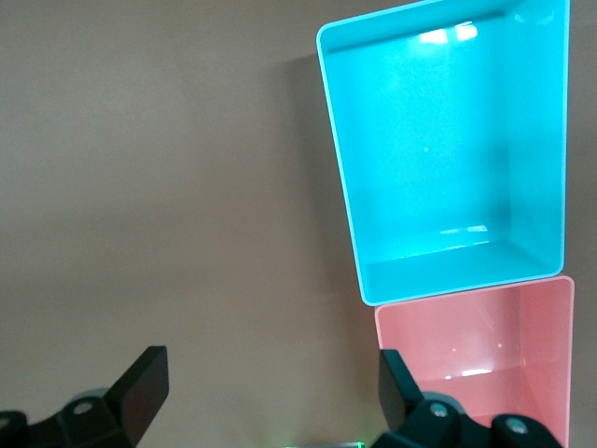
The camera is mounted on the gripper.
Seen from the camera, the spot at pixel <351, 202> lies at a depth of 51.6 cm.
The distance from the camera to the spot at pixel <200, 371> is 61.7 cm.
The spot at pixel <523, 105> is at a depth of 43.5 cm.
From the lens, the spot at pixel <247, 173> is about 50.8 cm away.
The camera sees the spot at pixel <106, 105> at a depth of 48.5 cm.
